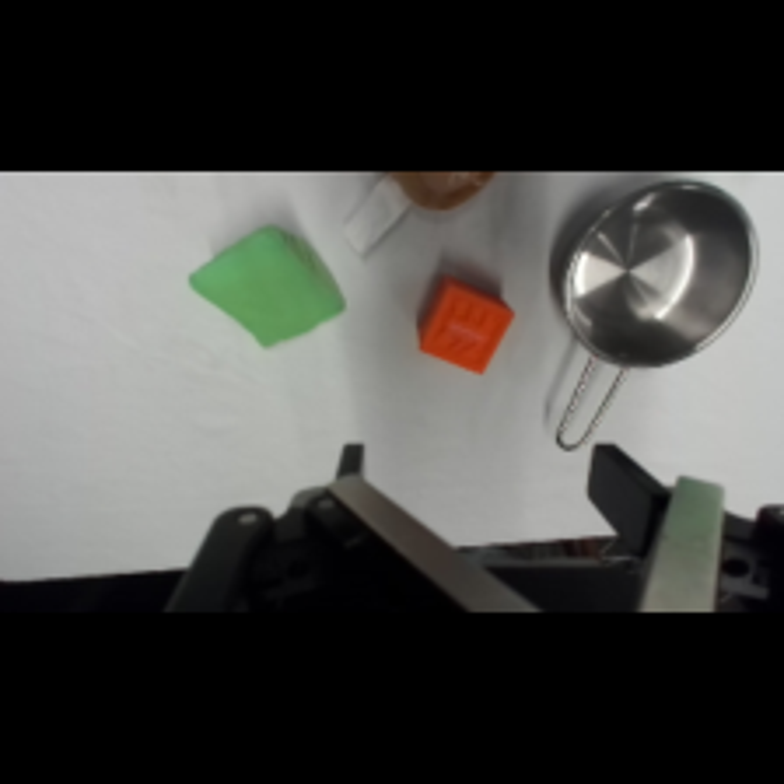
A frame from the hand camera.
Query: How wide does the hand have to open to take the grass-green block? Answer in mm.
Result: 81 millimeters
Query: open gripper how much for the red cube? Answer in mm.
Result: 61 millimeters
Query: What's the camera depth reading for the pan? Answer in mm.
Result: 350 millimeters
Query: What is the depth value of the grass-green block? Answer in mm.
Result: 322 millimeters
